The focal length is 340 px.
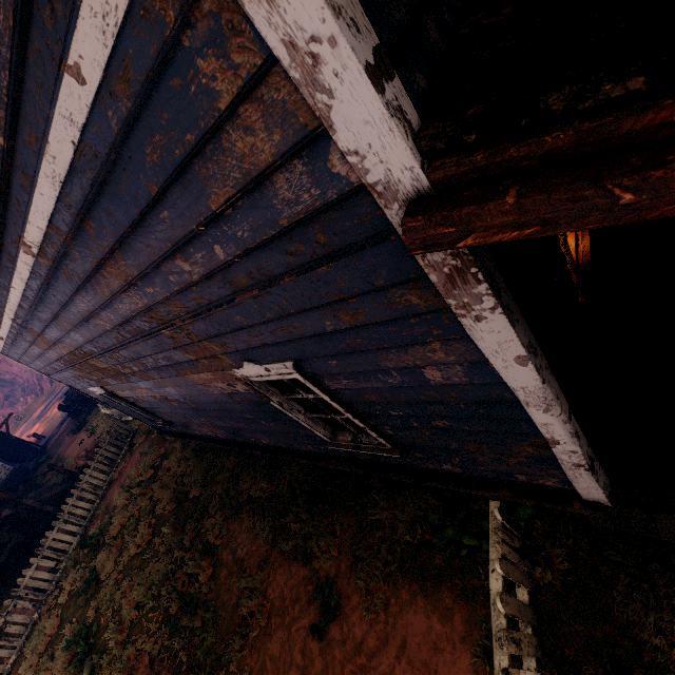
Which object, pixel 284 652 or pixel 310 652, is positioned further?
pixel 284 652

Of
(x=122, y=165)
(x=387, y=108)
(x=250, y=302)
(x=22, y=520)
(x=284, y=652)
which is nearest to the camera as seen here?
(x=387, y=108)

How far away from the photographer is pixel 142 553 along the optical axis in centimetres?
838

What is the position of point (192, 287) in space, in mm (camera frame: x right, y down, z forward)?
(-924, -319, 2150)

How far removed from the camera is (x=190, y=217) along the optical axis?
1580mm

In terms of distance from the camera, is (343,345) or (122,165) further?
(343,345)

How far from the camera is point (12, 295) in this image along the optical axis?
3.56m

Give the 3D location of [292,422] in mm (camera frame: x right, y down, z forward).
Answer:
(-533, 1009, 4012)

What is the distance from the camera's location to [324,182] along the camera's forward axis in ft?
3.90

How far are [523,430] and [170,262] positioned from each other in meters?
2.45

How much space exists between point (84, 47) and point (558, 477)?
3.60 metres

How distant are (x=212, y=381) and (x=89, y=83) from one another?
9.54ft

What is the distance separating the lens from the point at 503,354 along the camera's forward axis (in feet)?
5.28

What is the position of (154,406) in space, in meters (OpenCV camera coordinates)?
(-3.48, 1.31, 6.42)

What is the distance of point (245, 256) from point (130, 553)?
1040 cm

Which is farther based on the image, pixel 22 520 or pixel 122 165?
pixel 22 520

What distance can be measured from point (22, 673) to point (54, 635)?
37.3 inches

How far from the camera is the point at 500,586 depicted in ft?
9.76

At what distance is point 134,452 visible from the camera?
12734mm

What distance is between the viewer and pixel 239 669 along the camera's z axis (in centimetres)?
535

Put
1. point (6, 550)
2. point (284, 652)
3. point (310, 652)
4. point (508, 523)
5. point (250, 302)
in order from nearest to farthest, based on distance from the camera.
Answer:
1. point (250, 302)
2. point (508, 523)
3. point (310, 652)
4. point (284, 652)
5. point (6, 550)

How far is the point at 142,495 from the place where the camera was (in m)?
10.2

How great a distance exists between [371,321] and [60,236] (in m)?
2.06
